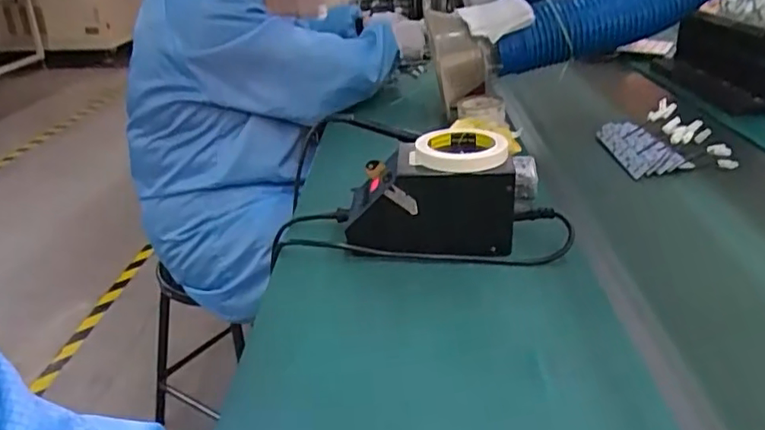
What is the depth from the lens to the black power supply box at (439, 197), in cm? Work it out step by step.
Edge pixels: (350, 213), (513, 222)
True span across the line of sight: about 18.5 cm
Apparent span = sqrt((513 - 350)^2 + (222 - 213)^2) = 163 px
Focal length: about 600 px
Depth = focal length * true span / apparent span = 600 * 18.5 / 163 = 68.1 cm
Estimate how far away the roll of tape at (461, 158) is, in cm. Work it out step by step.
Edge pixels: (410, 152), (509, 155)
True span across the line of sight: about 11.0 cm
Apparent span = sqrt((509 - 410)^2 + (155 - 152)^2) = 99 px
Depth = focal length * true span / apparent span = 600 * 11.0 / 99 = 66.7 cm
